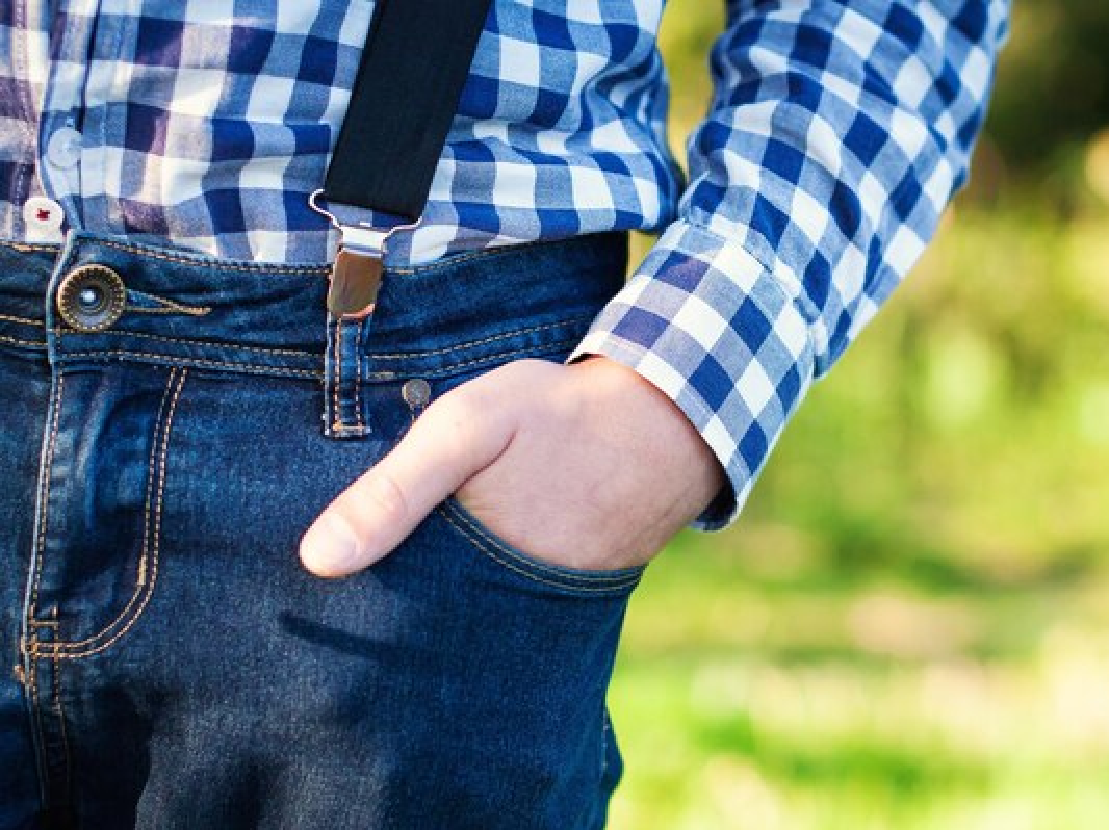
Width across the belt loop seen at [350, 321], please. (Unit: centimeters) 1.2 centimeters
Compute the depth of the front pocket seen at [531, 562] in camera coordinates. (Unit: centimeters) 70.3 centimeters
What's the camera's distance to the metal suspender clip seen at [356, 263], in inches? 27.3 inches
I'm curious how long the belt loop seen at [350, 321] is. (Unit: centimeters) 6.2 centimeters
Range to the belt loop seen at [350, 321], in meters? 0.696 meters
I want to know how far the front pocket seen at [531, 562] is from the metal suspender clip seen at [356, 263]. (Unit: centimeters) 10.1 centimeters
